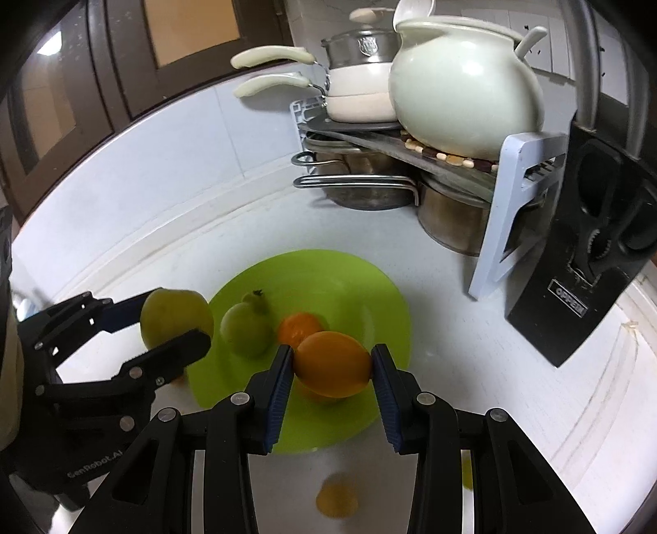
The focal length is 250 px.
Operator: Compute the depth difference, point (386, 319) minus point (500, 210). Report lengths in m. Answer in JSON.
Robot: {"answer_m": 0.077}
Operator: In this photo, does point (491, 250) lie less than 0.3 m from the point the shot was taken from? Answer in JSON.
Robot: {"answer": true}
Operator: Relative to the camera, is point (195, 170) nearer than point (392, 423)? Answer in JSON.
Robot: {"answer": false}
